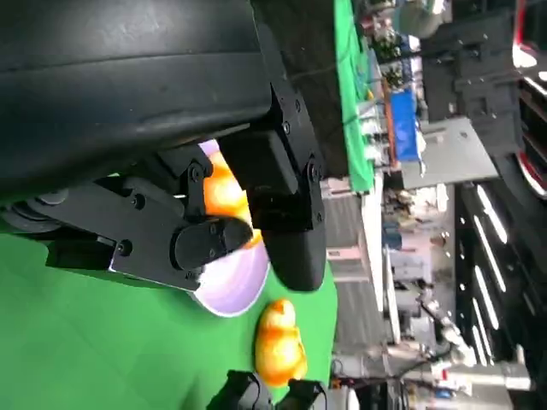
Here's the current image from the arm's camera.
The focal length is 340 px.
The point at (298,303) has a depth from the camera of 0.55 metres.
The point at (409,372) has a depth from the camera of 2.31 metres.
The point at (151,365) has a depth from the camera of 0.24 metres.
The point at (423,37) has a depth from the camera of 1.45 metres.
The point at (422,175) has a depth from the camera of 1.30 metres.
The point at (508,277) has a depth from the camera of 4.31 metres.
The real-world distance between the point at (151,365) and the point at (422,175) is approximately 1.26 metres.
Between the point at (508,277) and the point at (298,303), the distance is 4.84 metres.
